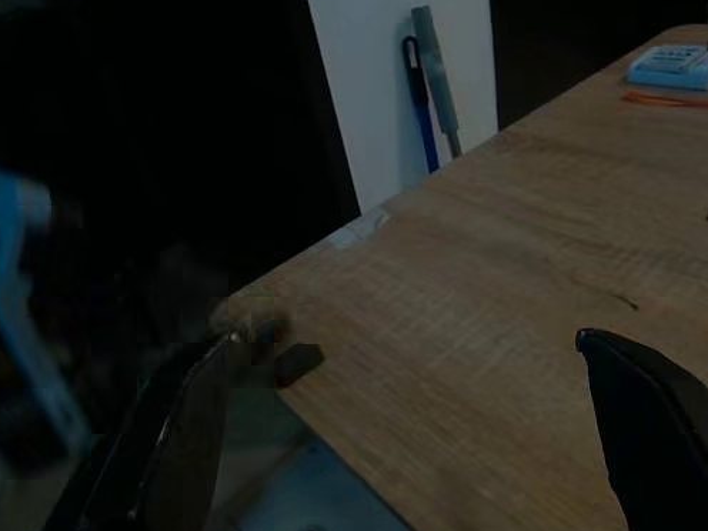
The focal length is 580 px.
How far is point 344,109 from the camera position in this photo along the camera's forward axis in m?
0.818

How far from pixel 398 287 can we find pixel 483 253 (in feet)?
0.216

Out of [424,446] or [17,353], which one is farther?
[424,446]

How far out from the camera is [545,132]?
21.20 inches

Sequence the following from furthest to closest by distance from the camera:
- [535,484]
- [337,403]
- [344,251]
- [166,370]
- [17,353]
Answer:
[344,251]
[337,403]
[535,484]
[17,353]
[166,370]

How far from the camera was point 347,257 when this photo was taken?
17.39 inches

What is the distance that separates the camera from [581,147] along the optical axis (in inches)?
19.61

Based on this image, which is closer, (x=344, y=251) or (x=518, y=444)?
(x=518, y=444)

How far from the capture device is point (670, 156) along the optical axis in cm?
45.5

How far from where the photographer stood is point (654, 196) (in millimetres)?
416

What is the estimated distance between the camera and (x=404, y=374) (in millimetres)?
329

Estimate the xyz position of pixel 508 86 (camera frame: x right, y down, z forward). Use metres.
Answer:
(0.264, -0.306, 0.981)

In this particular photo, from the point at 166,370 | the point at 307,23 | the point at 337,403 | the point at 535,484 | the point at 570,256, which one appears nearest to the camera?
the point at 166,370

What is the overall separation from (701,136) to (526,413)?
0.326 m

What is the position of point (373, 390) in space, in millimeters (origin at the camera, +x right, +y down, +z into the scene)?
(11, 70, 326)

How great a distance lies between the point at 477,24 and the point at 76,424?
85.3cm

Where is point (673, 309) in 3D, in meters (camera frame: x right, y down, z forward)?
(0.181, 0.025, 0.322)

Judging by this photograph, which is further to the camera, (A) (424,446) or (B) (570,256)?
(B) (570,256)

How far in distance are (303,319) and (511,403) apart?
6.07 inches

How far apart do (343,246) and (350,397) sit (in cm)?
15.9

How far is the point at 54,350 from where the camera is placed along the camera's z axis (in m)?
0.228

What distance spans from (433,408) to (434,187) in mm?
244

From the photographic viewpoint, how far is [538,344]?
1.065ft
